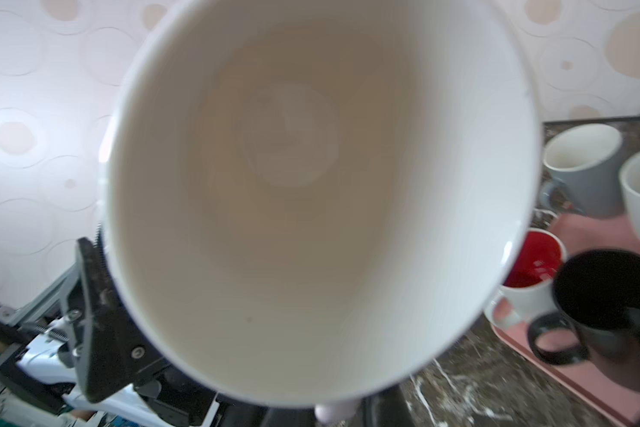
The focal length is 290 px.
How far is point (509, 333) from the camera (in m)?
0.367
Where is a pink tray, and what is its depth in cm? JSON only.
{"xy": [585, 233], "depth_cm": 39.4}
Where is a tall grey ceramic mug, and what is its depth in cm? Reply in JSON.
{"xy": [585, 154], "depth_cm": 39.1}
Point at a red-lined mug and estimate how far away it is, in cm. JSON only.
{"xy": [521, 292], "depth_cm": 31.4}
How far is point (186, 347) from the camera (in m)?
0.057
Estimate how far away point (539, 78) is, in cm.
58.9
